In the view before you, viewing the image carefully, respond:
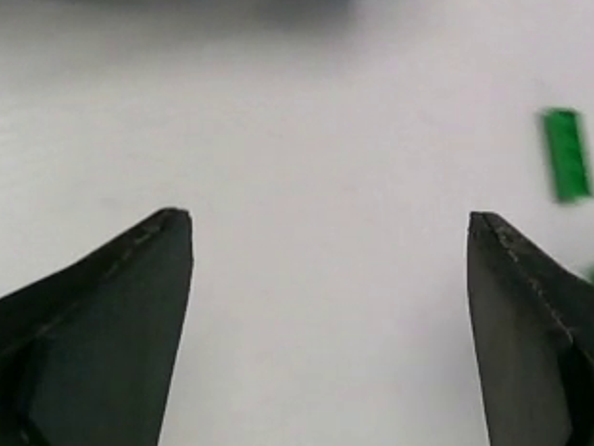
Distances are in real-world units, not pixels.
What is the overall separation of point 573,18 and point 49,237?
1.426 feet

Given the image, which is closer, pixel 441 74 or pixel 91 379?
pixel 91 379

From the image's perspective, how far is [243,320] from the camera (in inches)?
13.39

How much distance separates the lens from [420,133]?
427mm

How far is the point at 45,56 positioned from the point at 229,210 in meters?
0.10

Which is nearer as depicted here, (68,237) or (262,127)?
(68,237)

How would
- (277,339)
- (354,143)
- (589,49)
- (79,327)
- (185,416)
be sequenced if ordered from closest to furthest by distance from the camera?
(79,327), (185,416), (277,339), (354,143), (589,49)

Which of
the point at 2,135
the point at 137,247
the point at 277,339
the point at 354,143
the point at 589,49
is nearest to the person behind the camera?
the point at 137,247

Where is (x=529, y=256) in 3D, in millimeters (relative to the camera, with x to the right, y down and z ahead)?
(35, 5, 113)

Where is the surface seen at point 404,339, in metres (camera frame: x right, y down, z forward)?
(0.057, 0.060, 0.399)

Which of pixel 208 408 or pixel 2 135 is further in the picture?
pixel 208 408

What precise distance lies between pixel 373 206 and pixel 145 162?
13.1 centimetres

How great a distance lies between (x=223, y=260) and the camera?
338 millimetres

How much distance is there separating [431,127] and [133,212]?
195mm

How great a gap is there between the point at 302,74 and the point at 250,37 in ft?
0.11

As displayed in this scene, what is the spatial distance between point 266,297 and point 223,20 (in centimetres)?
13.0

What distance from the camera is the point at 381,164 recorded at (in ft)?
1.33

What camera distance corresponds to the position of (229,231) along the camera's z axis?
34.2 cm

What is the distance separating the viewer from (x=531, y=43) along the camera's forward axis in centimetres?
51.3

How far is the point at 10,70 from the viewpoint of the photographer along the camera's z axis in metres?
0.29

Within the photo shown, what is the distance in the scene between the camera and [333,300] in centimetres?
37.3

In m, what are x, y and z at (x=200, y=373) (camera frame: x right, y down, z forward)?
(-0.039, 0.062, 0.325)

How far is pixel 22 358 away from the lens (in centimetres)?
8.1
